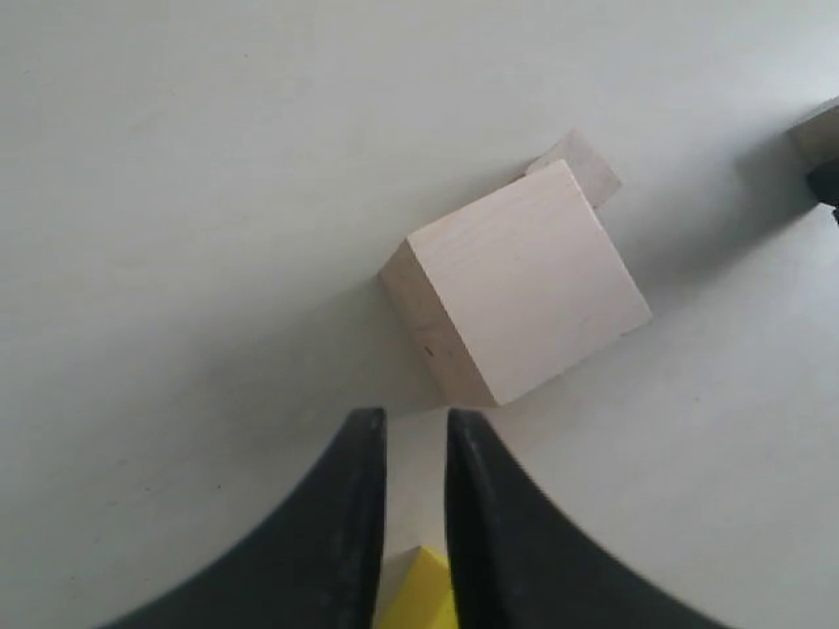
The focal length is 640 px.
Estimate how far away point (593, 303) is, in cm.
26.7
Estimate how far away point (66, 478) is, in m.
0.284
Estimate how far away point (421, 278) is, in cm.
26.7
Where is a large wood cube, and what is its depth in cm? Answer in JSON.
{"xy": [514, 287], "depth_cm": 26.1}
